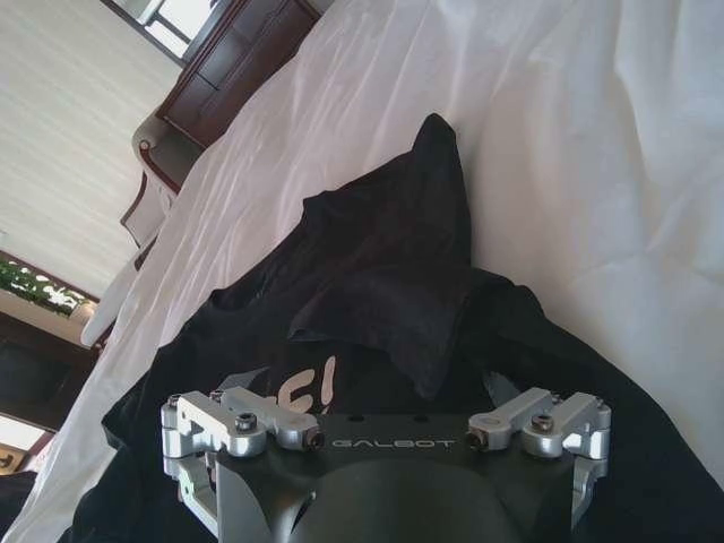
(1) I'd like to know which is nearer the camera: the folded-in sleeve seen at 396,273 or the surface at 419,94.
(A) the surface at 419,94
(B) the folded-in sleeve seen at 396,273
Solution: B
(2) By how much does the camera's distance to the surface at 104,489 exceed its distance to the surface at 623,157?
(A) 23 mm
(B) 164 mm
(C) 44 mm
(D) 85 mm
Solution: B
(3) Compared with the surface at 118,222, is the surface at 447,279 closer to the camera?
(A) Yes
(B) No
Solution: A
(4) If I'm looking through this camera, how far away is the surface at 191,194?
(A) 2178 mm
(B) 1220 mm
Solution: B
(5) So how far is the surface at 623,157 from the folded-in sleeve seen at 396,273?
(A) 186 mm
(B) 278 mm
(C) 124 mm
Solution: C
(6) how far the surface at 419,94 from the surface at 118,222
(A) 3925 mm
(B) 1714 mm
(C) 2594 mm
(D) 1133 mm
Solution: A
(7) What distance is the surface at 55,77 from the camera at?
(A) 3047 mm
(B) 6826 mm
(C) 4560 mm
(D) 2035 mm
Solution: A
